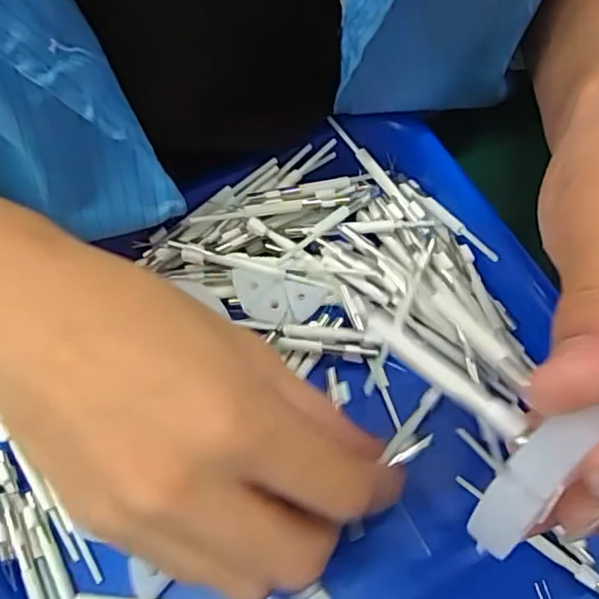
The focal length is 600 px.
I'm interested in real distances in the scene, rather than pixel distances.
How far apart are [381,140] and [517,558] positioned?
18.6 centimetres

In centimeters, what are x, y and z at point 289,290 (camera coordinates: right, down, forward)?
(-0.3, -0.3, 26.2)

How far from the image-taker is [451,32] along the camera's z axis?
238mm

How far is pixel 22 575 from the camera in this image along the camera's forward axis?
22.8 cm

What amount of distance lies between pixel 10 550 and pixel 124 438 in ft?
0.330

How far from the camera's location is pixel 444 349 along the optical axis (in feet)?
0.798

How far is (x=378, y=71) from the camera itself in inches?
10.35

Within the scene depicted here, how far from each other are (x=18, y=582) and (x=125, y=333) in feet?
0.390

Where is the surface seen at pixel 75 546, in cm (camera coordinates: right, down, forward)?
(-8.4, 9.5, 23.5)

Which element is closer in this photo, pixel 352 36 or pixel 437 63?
pixel 352 36

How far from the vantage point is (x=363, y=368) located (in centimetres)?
25.0

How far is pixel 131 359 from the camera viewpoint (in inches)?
6.84

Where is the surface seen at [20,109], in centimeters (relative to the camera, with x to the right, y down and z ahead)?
(-8.6, -5.8, 21.9)

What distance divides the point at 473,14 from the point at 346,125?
73 mm

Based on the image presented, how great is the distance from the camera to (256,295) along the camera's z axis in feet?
0.862

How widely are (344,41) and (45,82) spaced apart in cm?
10.0

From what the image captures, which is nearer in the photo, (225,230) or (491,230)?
(491,230)

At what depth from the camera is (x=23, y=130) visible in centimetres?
22.1

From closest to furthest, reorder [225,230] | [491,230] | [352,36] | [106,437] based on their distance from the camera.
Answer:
[106,437]
[352,36]
[491,230]
[225,230]

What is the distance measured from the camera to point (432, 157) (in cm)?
26.9

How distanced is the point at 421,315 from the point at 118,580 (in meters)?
0.157

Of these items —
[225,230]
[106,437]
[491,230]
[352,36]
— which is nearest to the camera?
[106,437]

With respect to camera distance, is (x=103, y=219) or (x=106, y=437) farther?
(x=103, y=219)
